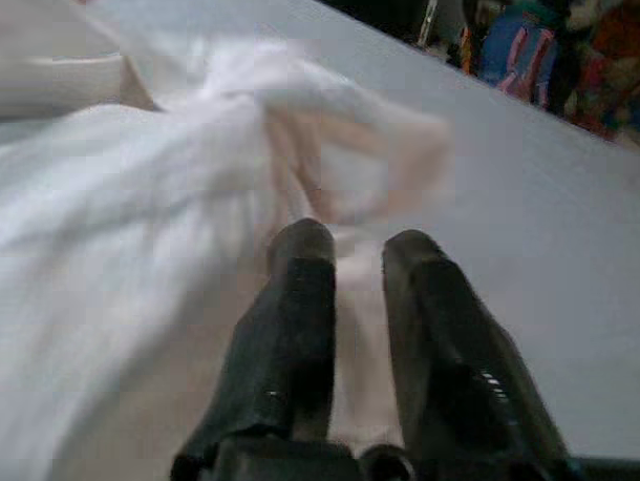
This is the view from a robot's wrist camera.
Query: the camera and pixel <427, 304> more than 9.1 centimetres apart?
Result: nope
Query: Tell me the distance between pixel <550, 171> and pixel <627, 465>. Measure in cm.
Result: roughly 44.3 centimetres
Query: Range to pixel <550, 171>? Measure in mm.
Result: 447 millimetres, roughly.
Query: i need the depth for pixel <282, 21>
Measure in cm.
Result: The camera is 49.8 centimetres from pixel <282, 21>.
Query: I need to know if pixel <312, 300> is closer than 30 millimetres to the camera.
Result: nope
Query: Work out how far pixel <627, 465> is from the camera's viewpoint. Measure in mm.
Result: Looks like 64 millimetres.
